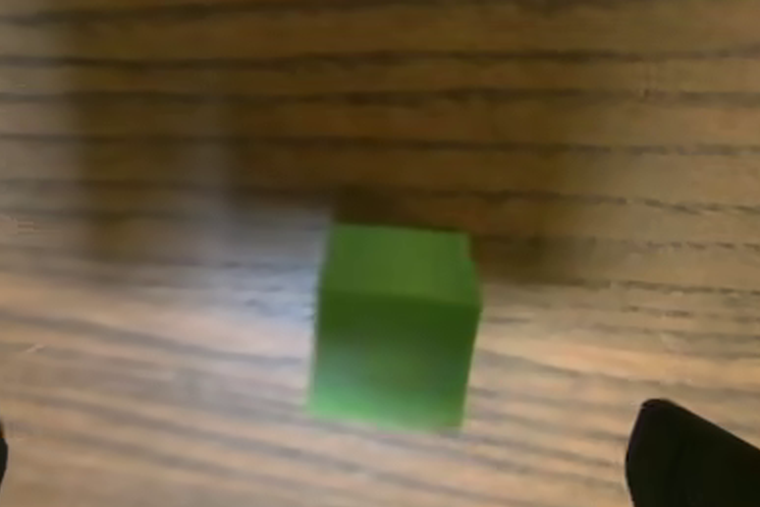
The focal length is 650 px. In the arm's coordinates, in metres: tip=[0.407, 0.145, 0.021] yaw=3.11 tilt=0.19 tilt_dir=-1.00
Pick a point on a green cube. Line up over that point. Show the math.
Green cube: pixel (395, 325)
Where the gripper would land: (321, 387)
Offset right in the picture ≈ 0.012 m
Offset up in the picture ≈ 0.012 m
Picture right, in the arm's axes = (cos(yaw), sin(yaw)) = (cos(3.11), sin(3.11)) = (-1.000, 0.032)
Picture up, in the arm's axes = (-sin(yaw), cos(yaw)) = (-0.032, -1.000)
Move = offset right · picture right + offset up · picture up = 0.012 · (-1.000, 0.032) + 0.012 · (-0.032, -1.000) = (-0.012, -0.012) m
Target = tip + move = (0.407, 0.145) + (-0.012, -0.012) = (0.395, 0.133) m
Length of the move = √((-0.012)² + (-0.012)²) = 0.017 m
Lined up before the move (within 0.02 m)? 0.017 < 0.02, so yes
